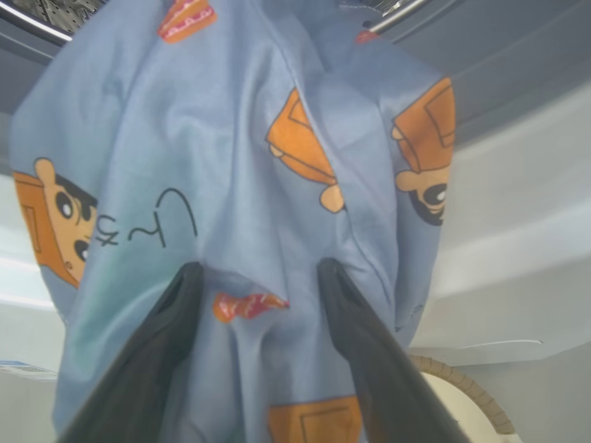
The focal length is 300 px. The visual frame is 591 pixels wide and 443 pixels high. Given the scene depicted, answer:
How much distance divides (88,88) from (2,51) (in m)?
0.080

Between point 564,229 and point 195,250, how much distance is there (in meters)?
0.152

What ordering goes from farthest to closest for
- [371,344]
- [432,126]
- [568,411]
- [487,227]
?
[568,411]
[487,227]
[432,126]
[371,344]

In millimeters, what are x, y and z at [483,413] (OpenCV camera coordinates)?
(136, 139, 227)

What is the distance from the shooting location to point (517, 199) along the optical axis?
127 millimetres

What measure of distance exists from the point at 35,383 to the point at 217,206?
1.448ft

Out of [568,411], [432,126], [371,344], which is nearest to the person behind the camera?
[371,344]

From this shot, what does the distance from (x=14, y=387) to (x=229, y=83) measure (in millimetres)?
476

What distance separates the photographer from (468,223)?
0.458 feet

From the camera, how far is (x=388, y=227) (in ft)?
0.311

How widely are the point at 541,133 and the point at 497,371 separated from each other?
0.343 meters

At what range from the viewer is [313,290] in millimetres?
91

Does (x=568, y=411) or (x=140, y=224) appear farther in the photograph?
(x=568, y=411)

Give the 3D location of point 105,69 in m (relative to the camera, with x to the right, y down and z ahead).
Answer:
(-0.052, -0.041, 0.075)

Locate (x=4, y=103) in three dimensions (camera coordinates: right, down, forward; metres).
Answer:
(-0.104, -0.042, 0.093)

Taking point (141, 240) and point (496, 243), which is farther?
point (496, 243)

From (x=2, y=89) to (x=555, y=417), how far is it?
50.0cm

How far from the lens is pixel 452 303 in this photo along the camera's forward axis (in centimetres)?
16.9

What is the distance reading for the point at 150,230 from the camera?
0.264 feet

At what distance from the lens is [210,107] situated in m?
0.077

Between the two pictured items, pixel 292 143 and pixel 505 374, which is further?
pixel 505 374

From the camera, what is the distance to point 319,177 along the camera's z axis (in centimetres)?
8.5

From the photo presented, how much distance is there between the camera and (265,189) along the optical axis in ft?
0.266
